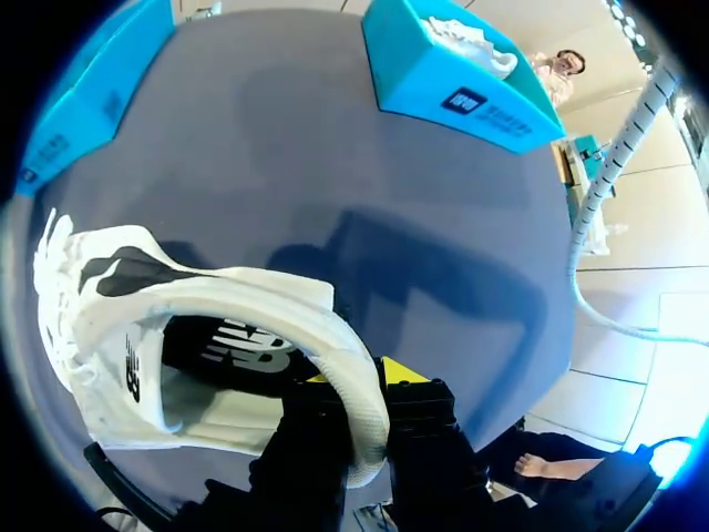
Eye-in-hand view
**For the point at [557, 356] and the point at [176, 197], whose distance to the camera is larger?**
The point at [557, 356], it's more distant.

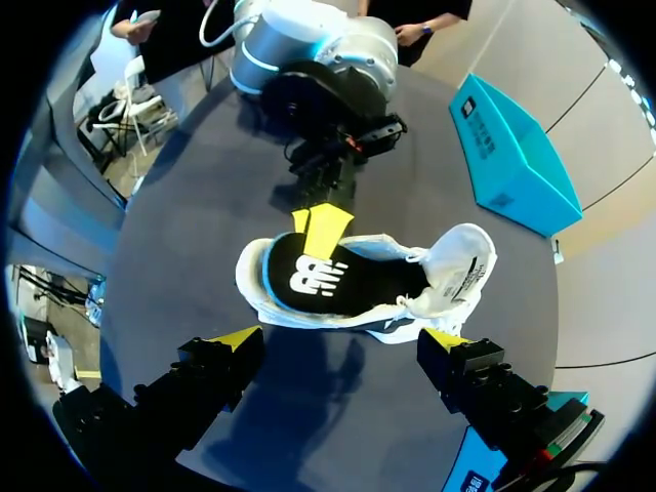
**For the point at [404, 201] and the shoe at [451, 267], whose distance to the camera is larger?**
The point at [404, 201], it's more distant.

